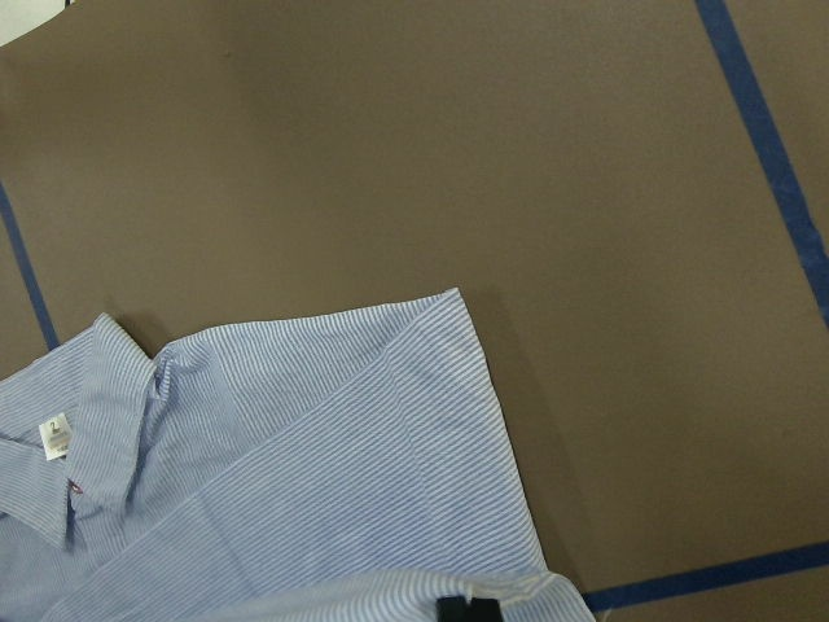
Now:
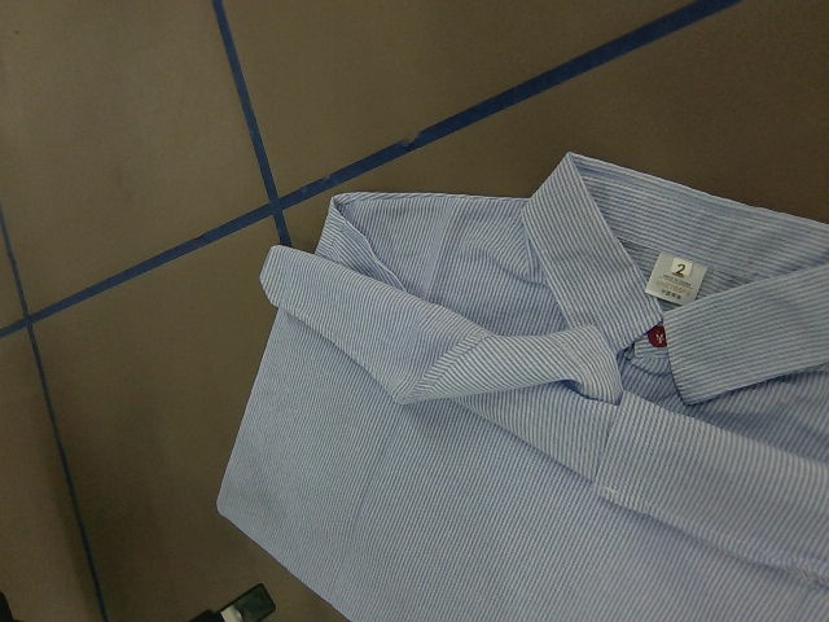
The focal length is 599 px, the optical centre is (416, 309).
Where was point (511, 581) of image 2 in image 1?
out of view
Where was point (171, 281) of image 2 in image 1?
out of view
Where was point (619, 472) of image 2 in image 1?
out of view
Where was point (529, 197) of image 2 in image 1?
out of view
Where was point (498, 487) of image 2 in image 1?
out of view
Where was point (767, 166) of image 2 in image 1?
out of view
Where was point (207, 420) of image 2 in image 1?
out of view
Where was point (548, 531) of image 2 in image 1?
out of view
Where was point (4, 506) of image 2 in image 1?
out of view
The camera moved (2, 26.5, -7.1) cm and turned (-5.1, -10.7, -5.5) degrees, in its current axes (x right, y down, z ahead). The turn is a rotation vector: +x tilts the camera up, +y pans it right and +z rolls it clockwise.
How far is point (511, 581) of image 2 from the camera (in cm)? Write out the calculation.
Match in image 1: out of view, so can't triangulate
Estimated depth: about 39.5 cm
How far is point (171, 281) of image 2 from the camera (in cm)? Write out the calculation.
Match in image 1: out of view, so can't triangulate
Estimated depth: about 53.9 cm
